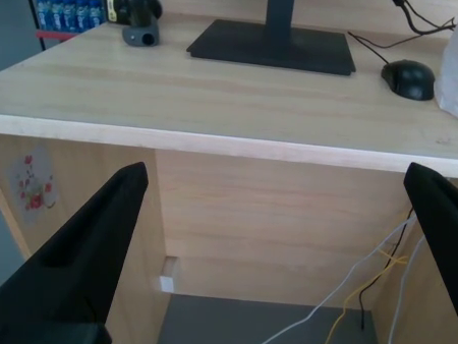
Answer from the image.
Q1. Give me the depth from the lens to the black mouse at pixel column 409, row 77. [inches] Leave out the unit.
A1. 15.2

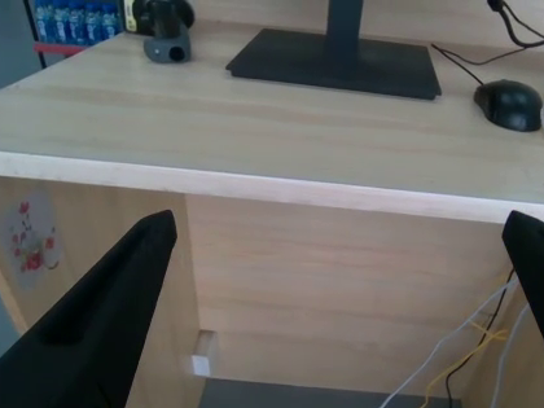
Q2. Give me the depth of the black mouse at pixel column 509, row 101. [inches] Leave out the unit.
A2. 15.2

